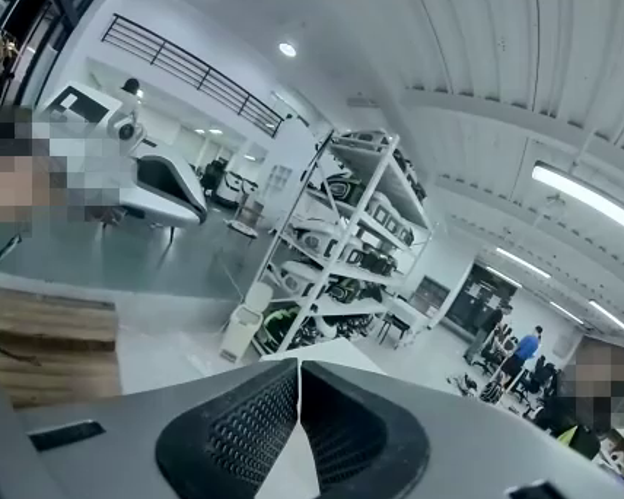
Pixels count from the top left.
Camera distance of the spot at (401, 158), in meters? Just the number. 1.759
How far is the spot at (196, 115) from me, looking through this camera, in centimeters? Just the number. 559.0
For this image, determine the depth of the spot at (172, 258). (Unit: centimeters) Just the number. 195.8
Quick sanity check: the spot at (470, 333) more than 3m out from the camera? Yes
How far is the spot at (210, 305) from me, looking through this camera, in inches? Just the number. 68.1
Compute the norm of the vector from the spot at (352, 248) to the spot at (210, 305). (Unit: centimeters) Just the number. 128.8
